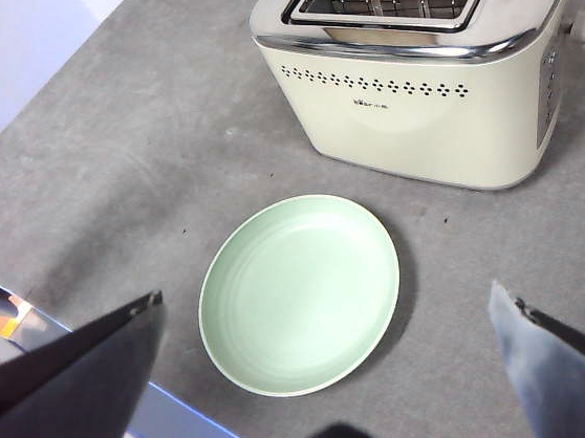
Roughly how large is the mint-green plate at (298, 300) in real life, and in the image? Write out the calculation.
True size ≈ 19.7 cm
Edge pixels: (222, 372), (376, 219)
Size in the image = √((376 − 222)² + (372 − 219)²) = 217 px
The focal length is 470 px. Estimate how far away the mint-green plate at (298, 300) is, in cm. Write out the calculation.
Distance from the camera = focal length × true size / size in the image = 470 × 19.7 / 217 = 42.7 cm
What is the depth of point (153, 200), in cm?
60.1
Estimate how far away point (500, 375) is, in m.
0.37
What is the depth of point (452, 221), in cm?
45.2
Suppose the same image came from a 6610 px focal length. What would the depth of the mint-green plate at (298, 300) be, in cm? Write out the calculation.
Distance from the camera = focal length × true size / size in the image = 6610 × 19.7 / 217 = 600.1 cm
